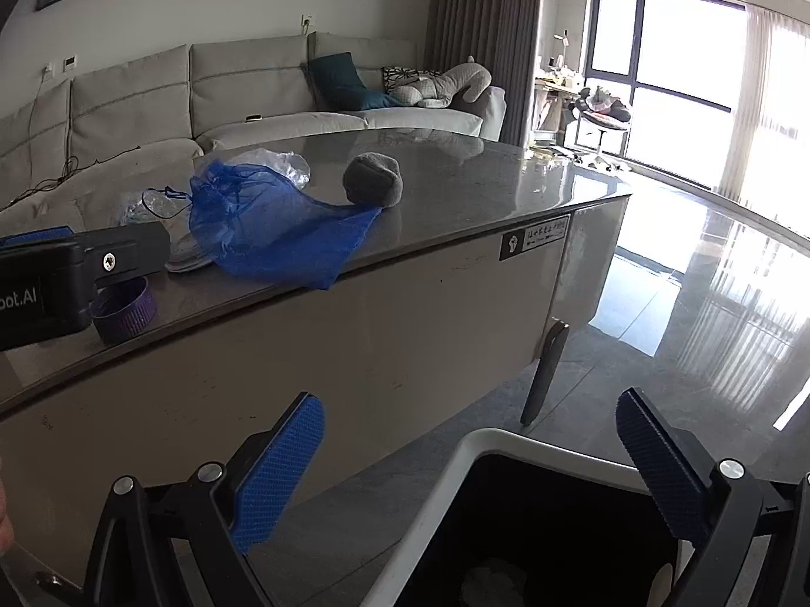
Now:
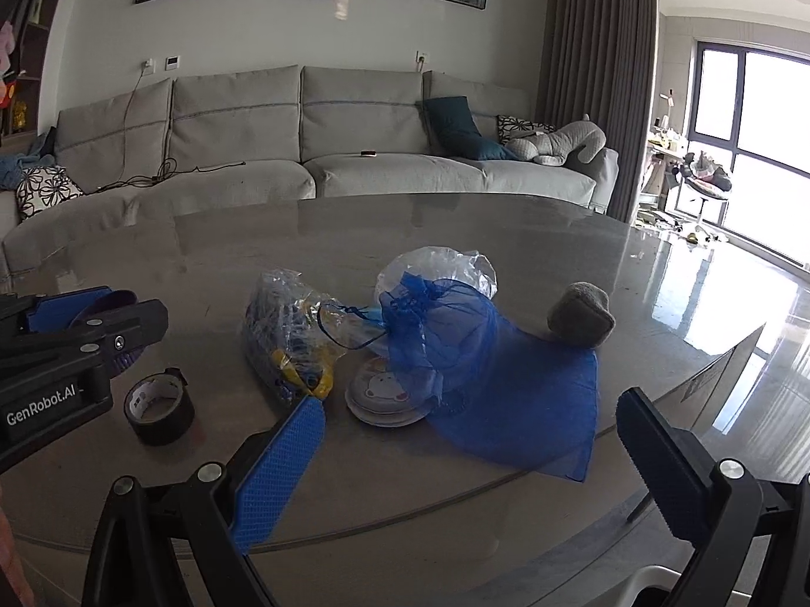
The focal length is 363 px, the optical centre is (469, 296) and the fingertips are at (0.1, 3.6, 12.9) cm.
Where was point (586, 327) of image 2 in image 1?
[369, 185]
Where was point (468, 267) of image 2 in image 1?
[280, 161]
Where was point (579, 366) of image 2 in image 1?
[360, 216]
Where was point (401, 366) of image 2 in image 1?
[197, 224]
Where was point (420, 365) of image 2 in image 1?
[212, 221]
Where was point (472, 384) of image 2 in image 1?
[259, 236]
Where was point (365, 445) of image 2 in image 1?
[171, 288]
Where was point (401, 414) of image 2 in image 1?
[195, 259]
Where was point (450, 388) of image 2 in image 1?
[239, 240]
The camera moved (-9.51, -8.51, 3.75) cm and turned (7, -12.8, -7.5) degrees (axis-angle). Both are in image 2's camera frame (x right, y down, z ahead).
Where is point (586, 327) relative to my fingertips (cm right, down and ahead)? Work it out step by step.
In image 1: (369, 185)
Lens distortion: too large to triangulate
Estimated depth: about 27.0 cm
Right of the camera: about 9.0 cm
Down from the camera: about 2.4 cm
From the fingertips = (right, down, depth) - fingertips = (9.0, 2.4, 27.0) - (0.1, 3.6, 12.9) = (8.9, -1.2, 14.1) cm
Is that point where the fingertips would close? no
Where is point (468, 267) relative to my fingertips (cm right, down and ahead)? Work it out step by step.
In image 1: (280, 161)
Lens distortion: too large to triangulate
Estimated depth: about 30.2 cm
Right of the camera = (x - centre x) * depth / focal length = (468 - 469) * 30.2 / 363 = -0.1 cm
Down from the camera = (y - centre y) * depth / focal length = (267 - 296) * 30.2 / 363 = -2.4 cm
From the fingertips = (right, down, depth) - fingertips = (-0.1, -2.4, 30.2) - (0.1, 3.6, 12.9) = (-0.2, -6.0, 17.3) cm
Is that point where the fingertips would close? no
